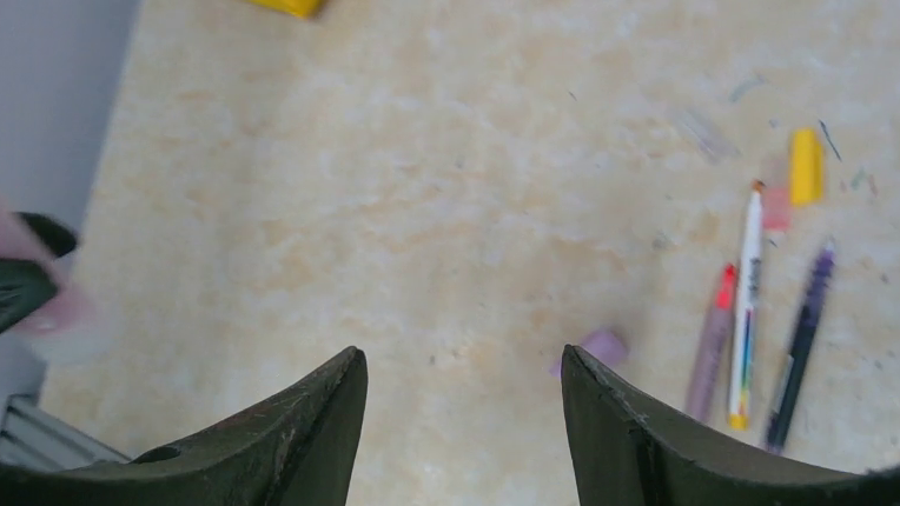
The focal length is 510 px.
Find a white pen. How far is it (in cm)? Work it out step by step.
Pixel: (742, 364)
Edge pixels: (737, 429), (756, 181)
Size in the image = sqrt((756 - 737)**2 + (429 - 181)**2) = 249 px
Physical size ~ 13.6 cm
Depth = focal length * physical size / size in the image = 510 * 13.6 / 249 = 27.9 cm
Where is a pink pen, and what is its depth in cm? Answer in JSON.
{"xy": [717, 317], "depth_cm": 27.6}
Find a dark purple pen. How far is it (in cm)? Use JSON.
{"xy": [812, 308], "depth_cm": 25.7}
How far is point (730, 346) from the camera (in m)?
0.28
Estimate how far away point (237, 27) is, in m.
0.52
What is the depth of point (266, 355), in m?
0.43
